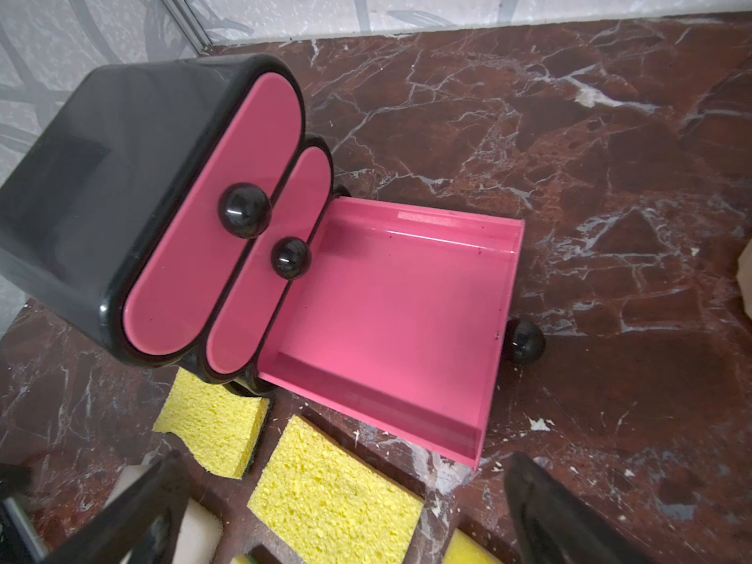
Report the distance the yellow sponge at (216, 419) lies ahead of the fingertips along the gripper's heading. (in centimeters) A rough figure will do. 15 cm
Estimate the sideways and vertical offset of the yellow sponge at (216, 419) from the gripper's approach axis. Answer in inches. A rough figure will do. left 5 in, then down 6 in
